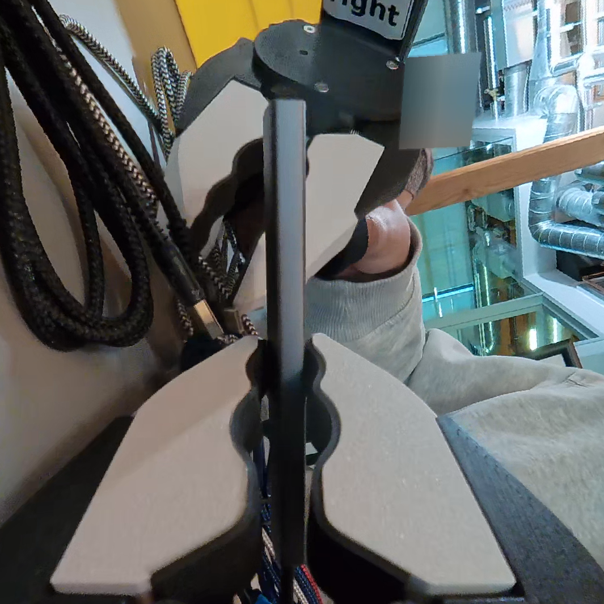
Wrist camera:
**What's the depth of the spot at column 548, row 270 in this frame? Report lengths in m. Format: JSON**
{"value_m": 4.485}

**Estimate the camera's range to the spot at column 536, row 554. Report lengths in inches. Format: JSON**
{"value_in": 2.5}

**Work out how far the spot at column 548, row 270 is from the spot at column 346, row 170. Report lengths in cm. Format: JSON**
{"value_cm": 489.0}

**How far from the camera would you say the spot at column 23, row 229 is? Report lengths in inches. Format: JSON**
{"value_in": 4.1}

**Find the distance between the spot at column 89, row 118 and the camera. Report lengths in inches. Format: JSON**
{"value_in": 4.7}

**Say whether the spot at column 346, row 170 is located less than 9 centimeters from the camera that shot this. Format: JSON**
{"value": false}

